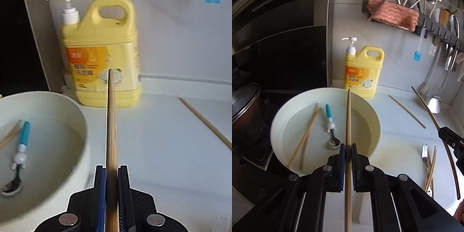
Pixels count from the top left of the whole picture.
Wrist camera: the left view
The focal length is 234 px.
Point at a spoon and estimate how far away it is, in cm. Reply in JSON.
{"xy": [19, 154], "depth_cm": 35.2}
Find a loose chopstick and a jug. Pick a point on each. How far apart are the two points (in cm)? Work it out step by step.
Loose chopstick: at (218, 135), depth ≈ 38.1 cm
Jug: at (100, 52), depth ≈ 40.5 cm
Difference across the image ≈ 25.6 cm
Depth difference = 40.5 − 38.1 = 2.4 cm
Straight-line distance = √(difference across the image² + depth difference²) = √(25.6² + 2.4²) = 25.7 cm
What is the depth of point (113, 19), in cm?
38.9
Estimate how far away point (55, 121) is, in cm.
43.2
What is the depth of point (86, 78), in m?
0.450
